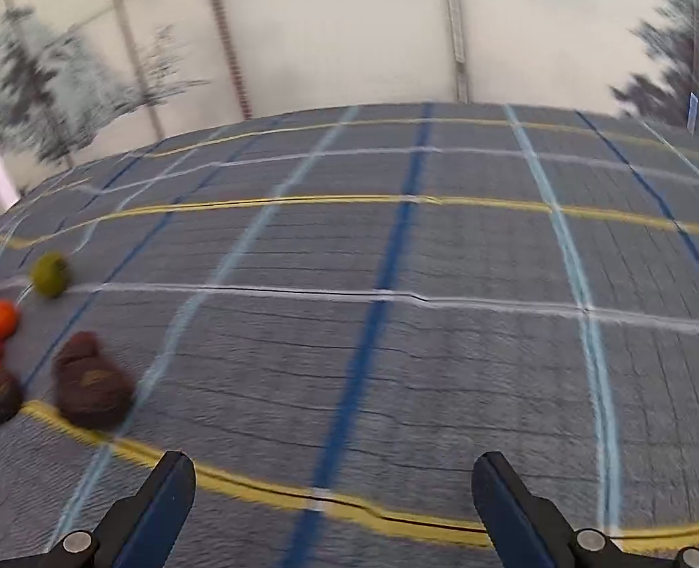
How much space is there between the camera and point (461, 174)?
0.313 meters

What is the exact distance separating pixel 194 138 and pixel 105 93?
3.004 ft

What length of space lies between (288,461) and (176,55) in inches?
45.09

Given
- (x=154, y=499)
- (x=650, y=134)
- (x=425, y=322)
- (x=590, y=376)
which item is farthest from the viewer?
(x=650, y=134)

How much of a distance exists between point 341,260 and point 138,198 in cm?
29.3

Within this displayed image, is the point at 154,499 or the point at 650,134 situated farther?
the point at 650,134

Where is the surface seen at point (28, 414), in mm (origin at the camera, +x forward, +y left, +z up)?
(173, 184, -67)

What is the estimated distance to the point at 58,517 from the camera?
0.123 meters

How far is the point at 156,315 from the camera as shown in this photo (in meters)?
0.225

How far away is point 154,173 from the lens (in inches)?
18.56

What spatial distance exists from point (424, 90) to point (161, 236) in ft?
2.269

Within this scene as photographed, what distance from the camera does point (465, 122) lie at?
0.432 meters

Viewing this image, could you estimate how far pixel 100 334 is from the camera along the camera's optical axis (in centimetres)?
22.1

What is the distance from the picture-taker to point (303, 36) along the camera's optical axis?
0.773 meters

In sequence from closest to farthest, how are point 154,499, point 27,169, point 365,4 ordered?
point 154,499 → point 365,4 → point 27,169

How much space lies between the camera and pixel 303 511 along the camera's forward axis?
0.122 m

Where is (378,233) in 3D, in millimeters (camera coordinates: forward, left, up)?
(256, -18, 32)

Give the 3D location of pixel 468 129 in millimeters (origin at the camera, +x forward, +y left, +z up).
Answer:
(411, -128, 170)

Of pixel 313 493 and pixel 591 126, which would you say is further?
pixel 591 126

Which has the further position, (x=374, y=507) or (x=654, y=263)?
(x=654, y=263)

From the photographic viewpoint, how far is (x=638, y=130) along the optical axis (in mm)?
410

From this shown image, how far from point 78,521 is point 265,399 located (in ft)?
0.332

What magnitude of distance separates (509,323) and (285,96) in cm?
85.7
